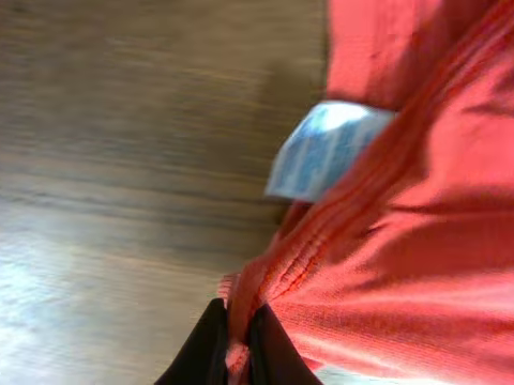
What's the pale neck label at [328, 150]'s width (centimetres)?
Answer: 2.2
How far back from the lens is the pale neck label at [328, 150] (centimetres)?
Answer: 11.7
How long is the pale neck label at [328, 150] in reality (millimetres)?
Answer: 41
